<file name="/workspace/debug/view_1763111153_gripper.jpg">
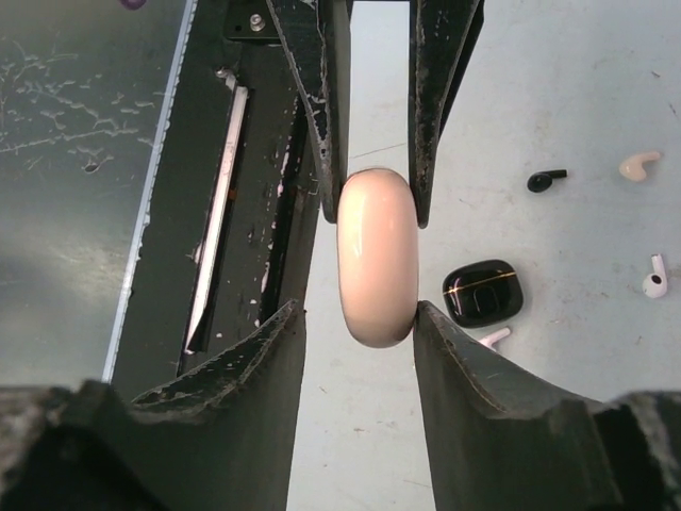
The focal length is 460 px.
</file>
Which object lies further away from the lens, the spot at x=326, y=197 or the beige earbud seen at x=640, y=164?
beige earbud seen at x=640, y=164
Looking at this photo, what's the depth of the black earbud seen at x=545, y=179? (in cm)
33.0
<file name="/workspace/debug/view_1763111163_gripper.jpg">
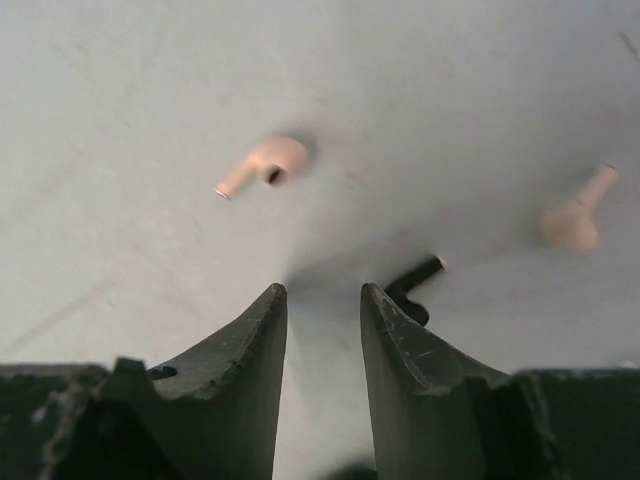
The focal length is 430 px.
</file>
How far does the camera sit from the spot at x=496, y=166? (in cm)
14.4
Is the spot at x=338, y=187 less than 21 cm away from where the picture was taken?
yes
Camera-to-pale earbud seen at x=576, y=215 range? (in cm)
14.1
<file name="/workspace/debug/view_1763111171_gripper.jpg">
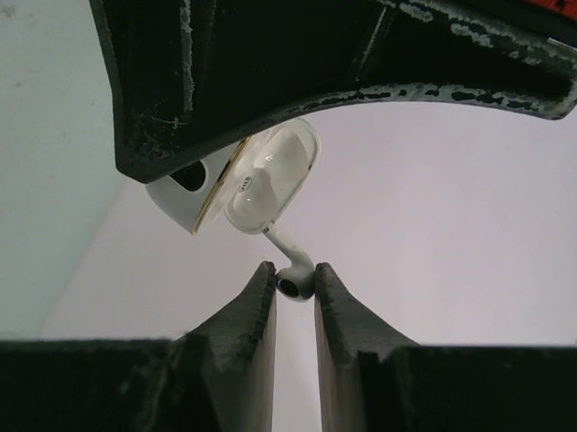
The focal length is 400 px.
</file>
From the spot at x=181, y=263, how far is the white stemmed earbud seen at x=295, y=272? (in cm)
65.1
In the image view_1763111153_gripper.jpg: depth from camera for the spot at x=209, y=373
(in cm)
9.0
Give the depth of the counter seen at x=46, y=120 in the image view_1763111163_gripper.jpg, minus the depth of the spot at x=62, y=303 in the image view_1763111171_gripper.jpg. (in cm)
-60.3
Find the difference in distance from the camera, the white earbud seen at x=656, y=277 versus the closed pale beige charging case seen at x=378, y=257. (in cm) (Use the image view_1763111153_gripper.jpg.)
18.0
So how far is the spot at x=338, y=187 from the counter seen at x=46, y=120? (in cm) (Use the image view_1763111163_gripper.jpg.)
9.8
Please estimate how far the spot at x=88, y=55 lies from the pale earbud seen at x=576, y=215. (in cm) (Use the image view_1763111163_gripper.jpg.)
16.5
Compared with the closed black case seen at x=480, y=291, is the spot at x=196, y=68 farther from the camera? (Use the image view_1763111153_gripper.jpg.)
yes
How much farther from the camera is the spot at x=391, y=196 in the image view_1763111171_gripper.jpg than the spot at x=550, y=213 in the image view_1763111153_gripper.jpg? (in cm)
42.3
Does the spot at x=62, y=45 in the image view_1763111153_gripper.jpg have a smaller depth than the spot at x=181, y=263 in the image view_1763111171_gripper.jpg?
yes
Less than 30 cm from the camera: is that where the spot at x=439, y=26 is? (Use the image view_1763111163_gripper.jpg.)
yes
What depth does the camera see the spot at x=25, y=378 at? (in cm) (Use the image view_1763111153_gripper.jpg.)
40.3
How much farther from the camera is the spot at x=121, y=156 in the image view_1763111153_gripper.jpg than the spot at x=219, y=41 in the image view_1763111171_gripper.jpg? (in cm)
33.0
